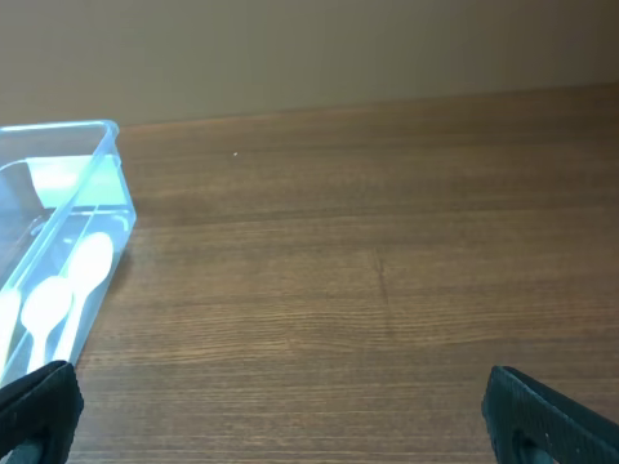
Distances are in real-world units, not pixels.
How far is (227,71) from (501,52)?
1.173 feet

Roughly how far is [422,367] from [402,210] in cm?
16.8

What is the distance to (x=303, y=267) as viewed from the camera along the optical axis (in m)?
0.357

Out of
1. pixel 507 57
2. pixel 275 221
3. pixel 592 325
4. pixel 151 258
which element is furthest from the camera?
pixel 507 57

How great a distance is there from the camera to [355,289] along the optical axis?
1.112 ft

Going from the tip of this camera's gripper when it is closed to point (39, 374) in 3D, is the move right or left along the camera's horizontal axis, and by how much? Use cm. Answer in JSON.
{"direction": "left", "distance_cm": 4.7}

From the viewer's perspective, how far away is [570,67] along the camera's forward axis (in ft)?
1.917

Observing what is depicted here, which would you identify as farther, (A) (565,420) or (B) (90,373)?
(B) (90,373)

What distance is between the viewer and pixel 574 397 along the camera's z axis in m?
0.269

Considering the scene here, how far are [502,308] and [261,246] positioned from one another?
201mm

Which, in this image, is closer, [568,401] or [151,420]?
[568,401]

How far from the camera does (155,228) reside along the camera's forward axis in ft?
1.317

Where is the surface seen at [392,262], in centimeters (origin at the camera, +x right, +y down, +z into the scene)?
(7.0, 2.6, 36.0)

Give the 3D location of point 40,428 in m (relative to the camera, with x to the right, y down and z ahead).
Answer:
(-0.052, 0.038, 0.077)

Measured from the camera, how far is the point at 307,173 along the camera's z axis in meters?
0.465

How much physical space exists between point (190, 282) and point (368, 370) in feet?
0.530

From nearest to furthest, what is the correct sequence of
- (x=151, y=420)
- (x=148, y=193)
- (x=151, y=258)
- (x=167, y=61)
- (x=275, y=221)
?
(x=151, y=420)
(x=151, y=258)
(x=275, y=221)
(x=148, y=193)
(x=167, y=61)

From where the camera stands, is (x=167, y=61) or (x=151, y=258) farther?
(x=167, y=61)

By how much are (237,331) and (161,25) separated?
15.39 inches

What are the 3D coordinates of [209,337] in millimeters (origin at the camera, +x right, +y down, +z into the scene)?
(-75, 78, 307)

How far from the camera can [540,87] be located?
598 millimetres

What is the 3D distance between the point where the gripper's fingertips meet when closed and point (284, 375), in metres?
0.198

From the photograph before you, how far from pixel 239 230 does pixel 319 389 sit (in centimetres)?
17.7

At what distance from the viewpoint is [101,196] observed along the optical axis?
0.405 m

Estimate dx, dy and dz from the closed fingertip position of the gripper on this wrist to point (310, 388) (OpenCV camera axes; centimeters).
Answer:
(0.7, 6.8, 18.1)

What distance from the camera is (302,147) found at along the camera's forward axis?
0.506 m

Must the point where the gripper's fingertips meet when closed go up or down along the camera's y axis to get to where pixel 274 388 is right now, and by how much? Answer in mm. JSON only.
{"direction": "down", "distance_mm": 69}
